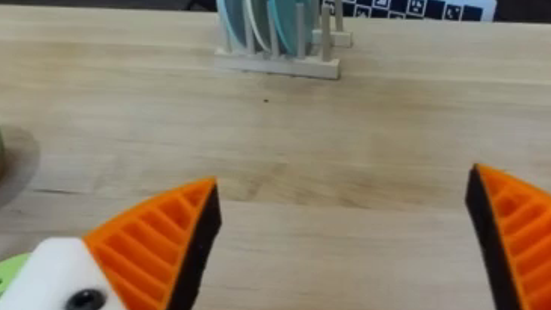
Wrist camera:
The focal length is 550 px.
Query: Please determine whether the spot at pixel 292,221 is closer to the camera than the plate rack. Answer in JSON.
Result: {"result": true}
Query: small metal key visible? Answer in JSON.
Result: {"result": false}
